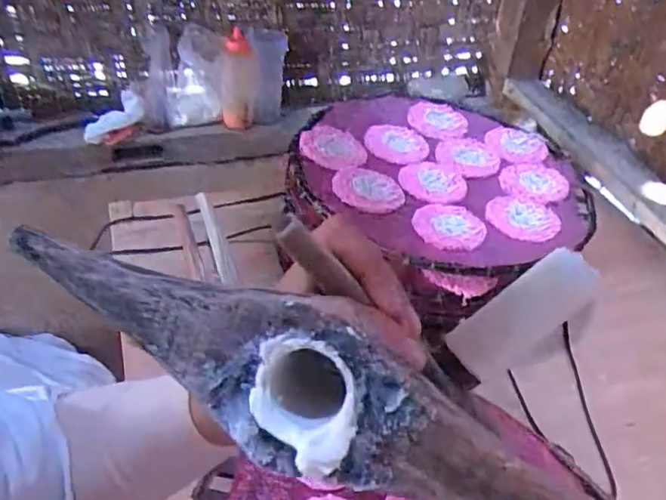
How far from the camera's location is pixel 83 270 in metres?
0.25

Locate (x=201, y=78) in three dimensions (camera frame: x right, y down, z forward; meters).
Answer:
(-0.252, -0.329, 1.142)

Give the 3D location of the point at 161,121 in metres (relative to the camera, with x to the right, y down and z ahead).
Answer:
(-0.330, -0.249, 1.153)

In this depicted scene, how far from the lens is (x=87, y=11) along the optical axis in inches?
41.71

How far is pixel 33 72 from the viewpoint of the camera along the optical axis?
1.09m

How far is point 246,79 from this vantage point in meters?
1.13

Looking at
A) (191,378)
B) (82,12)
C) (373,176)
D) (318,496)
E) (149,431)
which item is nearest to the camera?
(191,378)

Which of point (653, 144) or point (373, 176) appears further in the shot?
point (653, 144)

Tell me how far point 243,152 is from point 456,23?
56.8 cm

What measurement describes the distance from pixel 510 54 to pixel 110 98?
0.90m

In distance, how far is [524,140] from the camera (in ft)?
2.68

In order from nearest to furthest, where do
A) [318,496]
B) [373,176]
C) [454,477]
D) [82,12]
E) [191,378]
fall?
[454,477]
[191,378]
[318,496]
[373,176]
[82,12]

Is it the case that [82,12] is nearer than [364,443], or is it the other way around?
[364,443]

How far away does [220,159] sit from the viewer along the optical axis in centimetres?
119.5

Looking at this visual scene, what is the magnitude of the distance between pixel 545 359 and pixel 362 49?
34.20 inches

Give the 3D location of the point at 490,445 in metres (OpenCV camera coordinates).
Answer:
(0.057, 0.070, 0.214)

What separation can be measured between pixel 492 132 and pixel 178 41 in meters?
0.61

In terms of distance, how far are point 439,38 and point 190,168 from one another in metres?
0.63

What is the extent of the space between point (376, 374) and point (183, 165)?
40.35 inches

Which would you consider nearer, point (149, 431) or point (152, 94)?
point (149, 431)

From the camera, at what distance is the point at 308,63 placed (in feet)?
4.05

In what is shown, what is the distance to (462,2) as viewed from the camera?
1.31m

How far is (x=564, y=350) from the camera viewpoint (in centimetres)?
67.6
